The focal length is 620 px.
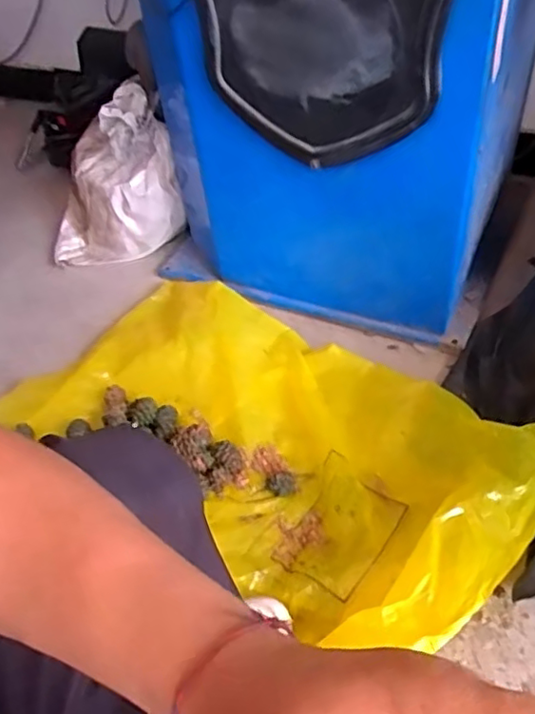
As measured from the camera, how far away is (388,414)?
1002 mm

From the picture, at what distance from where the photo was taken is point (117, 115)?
1234 mm

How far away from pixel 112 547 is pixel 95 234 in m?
1.28

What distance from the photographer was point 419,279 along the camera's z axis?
1.12 metres

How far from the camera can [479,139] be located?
2.959 ft

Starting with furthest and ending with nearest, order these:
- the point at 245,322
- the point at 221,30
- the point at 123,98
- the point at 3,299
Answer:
the point at 3,299 > the point at 123,98 > the point at 245,322 > the point at 221,30

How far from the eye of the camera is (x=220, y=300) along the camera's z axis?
1.19 m

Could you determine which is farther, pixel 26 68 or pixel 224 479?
pixel 26 68

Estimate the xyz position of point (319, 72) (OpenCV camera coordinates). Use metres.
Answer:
(0.073, -0.393, 0.899)

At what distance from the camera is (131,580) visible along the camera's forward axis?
23.2cm

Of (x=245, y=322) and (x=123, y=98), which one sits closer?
(x=245, y=322)

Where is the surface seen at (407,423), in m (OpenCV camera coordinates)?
(0.222, 0.107, 0.976)

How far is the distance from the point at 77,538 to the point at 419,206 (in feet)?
3.02

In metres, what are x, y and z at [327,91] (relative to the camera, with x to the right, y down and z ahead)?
(0.086, -0.375, 0.917)

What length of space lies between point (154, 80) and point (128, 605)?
1229 mm

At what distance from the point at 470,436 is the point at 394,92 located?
49.6 cm

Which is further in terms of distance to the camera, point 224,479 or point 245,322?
point 245,322

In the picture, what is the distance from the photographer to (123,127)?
126.9 centimetres

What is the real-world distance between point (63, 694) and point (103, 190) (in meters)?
1.14

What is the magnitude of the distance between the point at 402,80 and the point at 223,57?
263 millimetres

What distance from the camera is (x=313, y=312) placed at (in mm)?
1227

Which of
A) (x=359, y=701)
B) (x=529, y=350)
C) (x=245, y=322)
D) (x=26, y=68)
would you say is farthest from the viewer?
(x=26, y=68)

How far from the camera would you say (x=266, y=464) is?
981 millimetres
